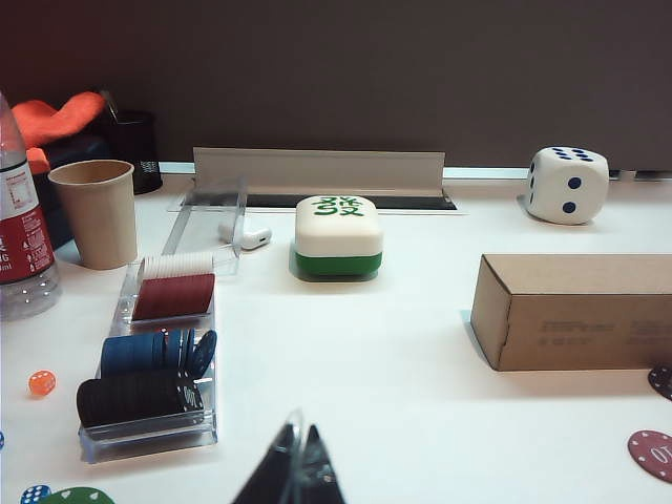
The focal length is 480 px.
L/R of the bottle w.r.t. gripper ... left
L/R of the red chip at column 649, row 446 w.r.t. gripper ... right
L/R of the blue chip at column 204, row 352 w.r.t. gripper ... left
L/R of the box at column 549, row 312 w.r.t. gripper ... right
